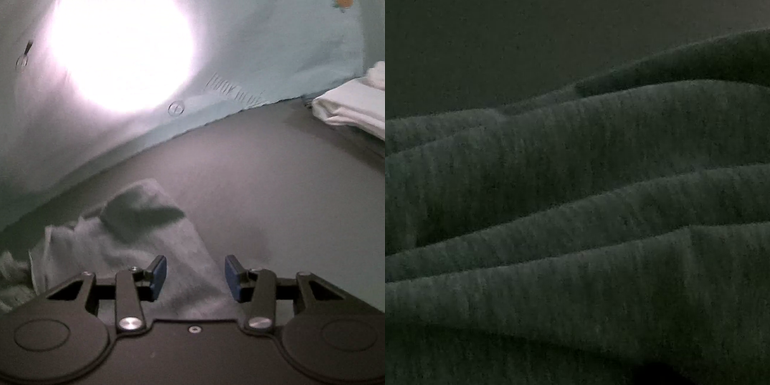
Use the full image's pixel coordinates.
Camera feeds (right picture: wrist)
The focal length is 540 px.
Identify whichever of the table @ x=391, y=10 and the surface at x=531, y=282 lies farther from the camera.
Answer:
The table @ x=391, y=10 is the farther one.
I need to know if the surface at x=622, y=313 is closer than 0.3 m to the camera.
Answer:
Yes.
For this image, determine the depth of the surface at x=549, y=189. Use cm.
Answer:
Approximately 14.1 cm.
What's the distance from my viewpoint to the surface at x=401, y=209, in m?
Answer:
Somewhere near 0.129 m.
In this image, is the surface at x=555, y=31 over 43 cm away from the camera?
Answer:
No.
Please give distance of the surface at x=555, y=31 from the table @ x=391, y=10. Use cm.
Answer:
I get 7.8 cm.
